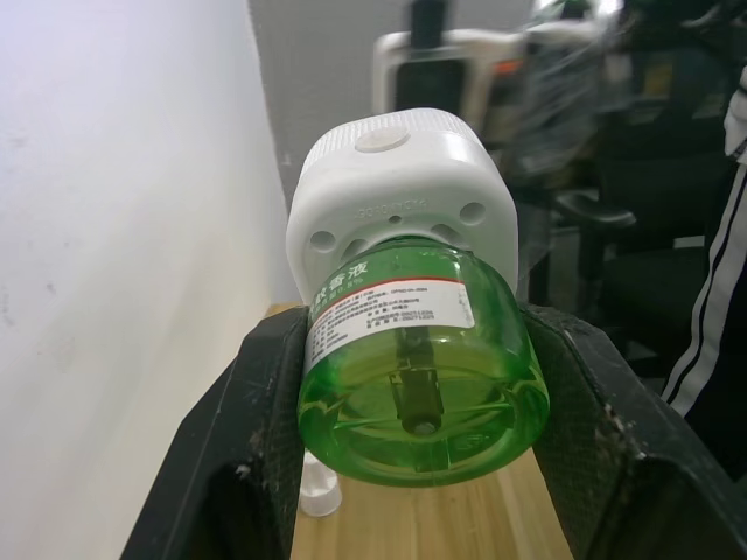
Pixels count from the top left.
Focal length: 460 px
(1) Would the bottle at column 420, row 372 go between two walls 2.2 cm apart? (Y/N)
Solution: N
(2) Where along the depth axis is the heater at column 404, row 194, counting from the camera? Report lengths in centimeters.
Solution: 9.3
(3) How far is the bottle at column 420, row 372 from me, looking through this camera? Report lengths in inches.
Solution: 2.6
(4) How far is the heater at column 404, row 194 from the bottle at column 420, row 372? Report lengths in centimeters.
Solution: 4.0
